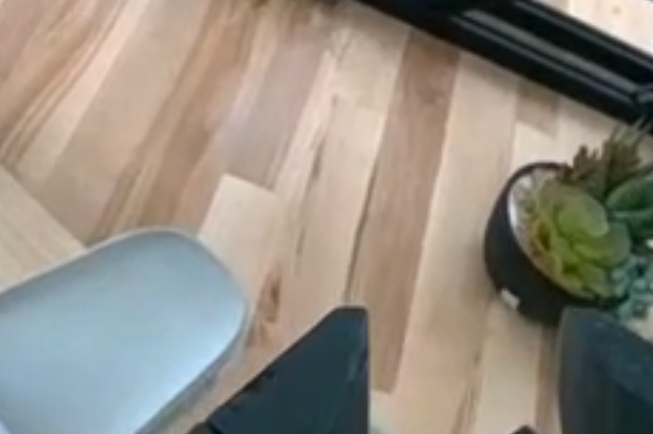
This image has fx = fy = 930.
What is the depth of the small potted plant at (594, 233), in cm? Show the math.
True span ≈ 11.9 cm
Edge pixels: (544, 320), (643, 150)
Span in pixels = √((643 - 544)² + (320 - 150)²) = 197 px
Depth = focal length · true span / span in pixels = 930 · 11.9 / 197 = 56.2 cm
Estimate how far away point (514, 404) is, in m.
0.546
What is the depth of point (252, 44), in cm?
62.9
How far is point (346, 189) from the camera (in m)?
0.589
